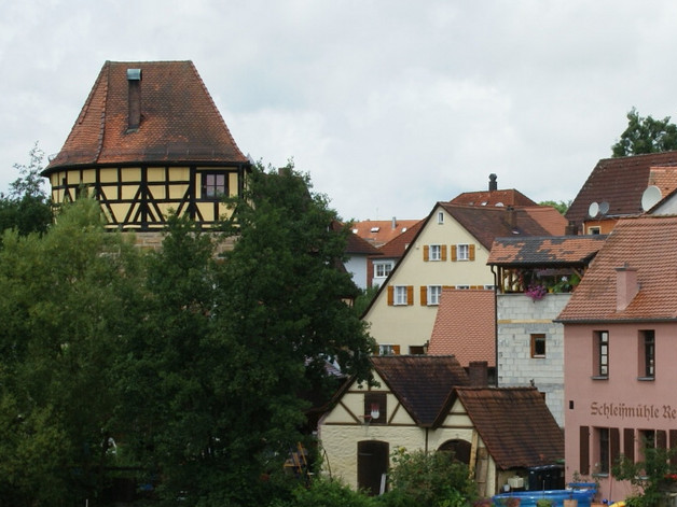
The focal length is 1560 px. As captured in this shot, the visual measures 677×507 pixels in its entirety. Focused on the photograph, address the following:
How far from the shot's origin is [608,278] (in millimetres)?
40643

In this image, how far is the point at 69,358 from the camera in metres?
42.4

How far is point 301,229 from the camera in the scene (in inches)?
1555

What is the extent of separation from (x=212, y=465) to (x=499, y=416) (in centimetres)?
786

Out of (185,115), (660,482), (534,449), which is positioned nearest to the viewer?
(660,482)

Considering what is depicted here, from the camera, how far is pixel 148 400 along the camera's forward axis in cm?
3900

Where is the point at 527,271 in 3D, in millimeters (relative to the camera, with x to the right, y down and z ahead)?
(5547, 534, 45475)

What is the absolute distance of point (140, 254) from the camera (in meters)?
46.6

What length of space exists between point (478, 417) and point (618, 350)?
13.5ft

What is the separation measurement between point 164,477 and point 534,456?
9611 millimetres

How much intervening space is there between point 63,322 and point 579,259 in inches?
569

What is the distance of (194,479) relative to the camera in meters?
38.4

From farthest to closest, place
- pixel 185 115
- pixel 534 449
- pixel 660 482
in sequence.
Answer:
pixel 185 115 > pixel 534 449 > pixel 660 482

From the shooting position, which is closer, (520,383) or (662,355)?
(662,355)

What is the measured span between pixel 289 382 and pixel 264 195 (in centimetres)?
518

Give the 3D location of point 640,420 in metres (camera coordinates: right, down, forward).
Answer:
(7.53, 4.16, 38.27)

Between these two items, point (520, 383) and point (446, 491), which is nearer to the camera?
point (446, 491)

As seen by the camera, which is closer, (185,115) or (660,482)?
(660,482)

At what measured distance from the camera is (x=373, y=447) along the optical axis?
41.1 metres

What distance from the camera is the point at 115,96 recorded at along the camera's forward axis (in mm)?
62885

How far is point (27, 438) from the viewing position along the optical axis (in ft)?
135

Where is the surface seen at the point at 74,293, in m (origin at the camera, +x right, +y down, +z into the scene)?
(-7.10, 1.10, 43.10)

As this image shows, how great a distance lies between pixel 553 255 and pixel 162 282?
12.2 m
